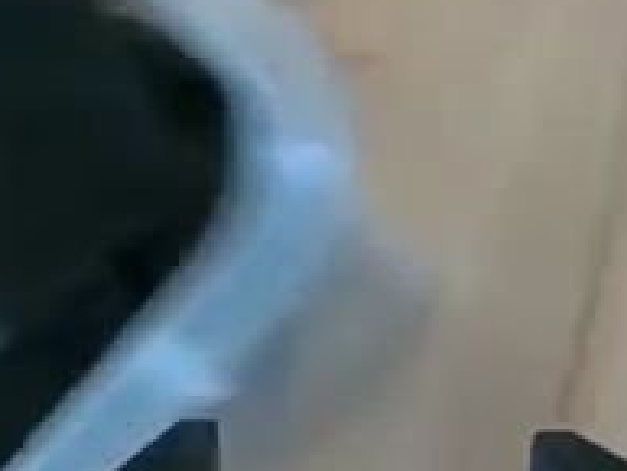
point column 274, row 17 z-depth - 14 inches
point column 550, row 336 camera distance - 12 inches
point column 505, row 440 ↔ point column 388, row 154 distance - 4 inches
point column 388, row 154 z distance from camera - 13 inches
